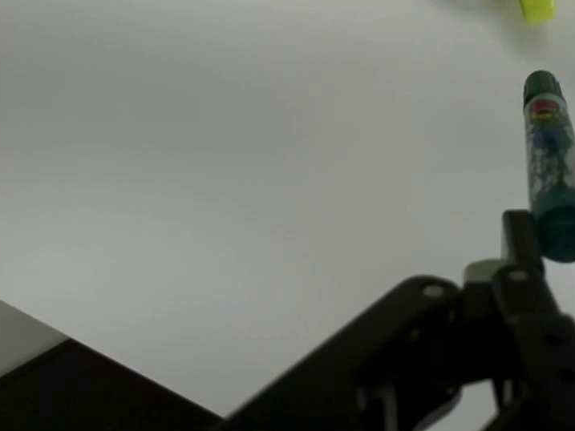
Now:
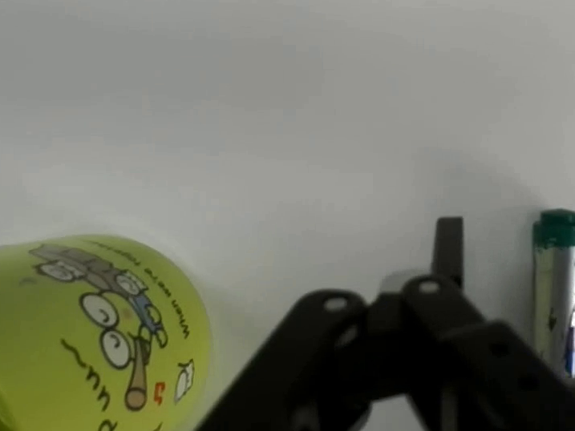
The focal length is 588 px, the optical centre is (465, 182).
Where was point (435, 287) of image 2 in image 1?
on the gripper
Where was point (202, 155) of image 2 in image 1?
out of view
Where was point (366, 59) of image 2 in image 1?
out of view
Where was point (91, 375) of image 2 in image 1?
out of view
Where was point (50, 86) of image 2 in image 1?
out of view
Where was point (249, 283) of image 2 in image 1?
out of view
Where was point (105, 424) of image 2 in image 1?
out of view
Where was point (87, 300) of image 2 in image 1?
out of view
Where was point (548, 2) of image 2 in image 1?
out of view
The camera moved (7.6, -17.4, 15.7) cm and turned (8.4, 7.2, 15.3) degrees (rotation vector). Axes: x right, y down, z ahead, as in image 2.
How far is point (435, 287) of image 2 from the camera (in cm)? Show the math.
Same point in image 1: it moves with the camera, so can't triangulate
Depth by eye: about 12.3 cm
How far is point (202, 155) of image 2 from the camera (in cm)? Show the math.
Same point in image 1: out of view, so can't triangulate
Depth by eye: about 21.6 cm
